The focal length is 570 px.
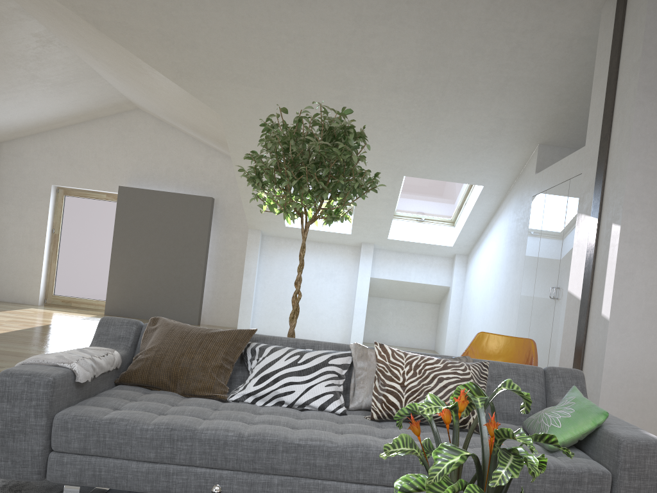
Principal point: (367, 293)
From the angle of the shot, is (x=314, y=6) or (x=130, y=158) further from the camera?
(x=130, y=158)

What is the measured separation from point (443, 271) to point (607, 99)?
5.31 meters

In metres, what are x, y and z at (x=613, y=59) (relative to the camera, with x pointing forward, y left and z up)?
(4.38, -1.89, 1.80)

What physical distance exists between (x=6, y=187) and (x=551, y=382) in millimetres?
10483

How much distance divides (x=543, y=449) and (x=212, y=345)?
155 centimetres

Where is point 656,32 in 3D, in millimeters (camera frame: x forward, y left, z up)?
(3974, -2011, 1823)

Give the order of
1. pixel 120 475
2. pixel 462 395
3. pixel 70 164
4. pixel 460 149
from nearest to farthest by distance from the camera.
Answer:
pixel 462 395, pixel 120 475, pixel 460 149, pixel 70 164

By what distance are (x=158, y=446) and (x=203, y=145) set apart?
8.99 meters

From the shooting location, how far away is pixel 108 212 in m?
10.3

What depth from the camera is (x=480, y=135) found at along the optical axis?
6.47 m

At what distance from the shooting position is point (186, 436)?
208 cm

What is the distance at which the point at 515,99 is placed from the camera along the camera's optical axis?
5.86 metres

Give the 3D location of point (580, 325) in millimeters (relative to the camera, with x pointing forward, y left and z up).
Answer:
(4412, -1646, -248)

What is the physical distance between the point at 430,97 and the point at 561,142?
5.38 feet

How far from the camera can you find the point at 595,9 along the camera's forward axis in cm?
477

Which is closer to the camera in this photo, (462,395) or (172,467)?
(462,395)

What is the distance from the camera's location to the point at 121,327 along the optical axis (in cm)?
287

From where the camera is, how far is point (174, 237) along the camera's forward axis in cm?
988

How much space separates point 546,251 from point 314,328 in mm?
4641

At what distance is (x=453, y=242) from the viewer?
357 inches

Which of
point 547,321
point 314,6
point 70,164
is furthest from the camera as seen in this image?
point 70,164

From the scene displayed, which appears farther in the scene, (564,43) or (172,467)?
(564,43)

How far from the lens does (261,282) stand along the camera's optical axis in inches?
371
